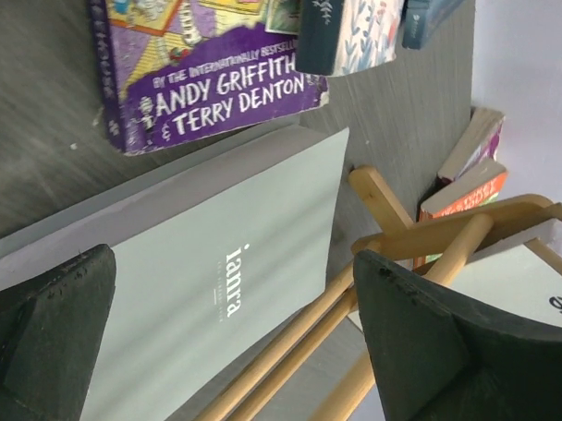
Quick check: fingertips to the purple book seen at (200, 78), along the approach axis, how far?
Approximately 8.1 cm.
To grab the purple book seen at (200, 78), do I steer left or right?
Left.
